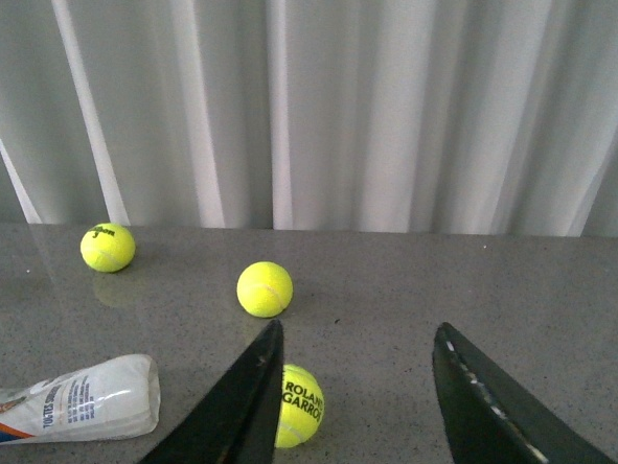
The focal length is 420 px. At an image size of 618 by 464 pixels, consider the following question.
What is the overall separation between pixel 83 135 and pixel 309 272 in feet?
1.39

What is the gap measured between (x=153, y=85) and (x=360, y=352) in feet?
1.64

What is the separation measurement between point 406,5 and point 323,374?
474 mm

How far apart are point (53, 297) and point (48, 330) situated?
68mm

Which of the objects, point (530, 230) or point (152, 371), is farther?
point (530, 230)

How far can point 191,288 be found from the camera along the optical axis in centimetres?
56.7

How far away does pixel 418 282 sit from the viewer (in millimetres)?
587

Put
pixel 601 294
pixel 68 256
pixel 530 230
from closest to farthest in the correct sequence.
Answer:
pixel 601 294 < pixel 68 256 < pixel 530 230

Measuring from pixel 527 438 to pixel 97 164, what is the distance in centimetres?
71.1

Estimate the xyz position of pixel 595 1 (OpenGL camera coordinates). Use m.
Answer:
(0.390, 0.314, -0.559)

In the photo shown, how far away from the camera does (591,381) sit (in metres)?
0.44

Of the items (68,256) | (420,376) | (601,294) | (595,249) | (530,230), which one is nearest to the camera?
(420,376)

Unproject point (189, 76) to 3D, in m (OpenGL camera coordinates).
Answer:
(-0.169, 0.221, -0.596)

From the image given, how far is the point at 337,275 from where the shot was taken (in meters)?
0.60

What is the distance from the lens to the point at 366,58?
60.7 centimetres

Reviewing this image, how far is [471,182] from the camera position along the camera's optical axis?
2.259 ft

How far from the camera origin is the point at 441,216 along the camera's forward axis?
0.75 metres

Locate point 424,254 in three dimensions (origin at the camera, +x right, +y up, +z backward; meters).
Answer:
(0.182, -0.036, -0.655)

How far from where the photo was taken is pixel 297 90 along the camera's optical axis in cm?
59.6

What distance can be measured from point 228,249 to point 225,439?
60.3cm

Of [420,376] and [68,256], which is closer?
[420,376]

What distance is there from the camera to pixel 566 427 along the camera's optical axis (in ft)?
0.21
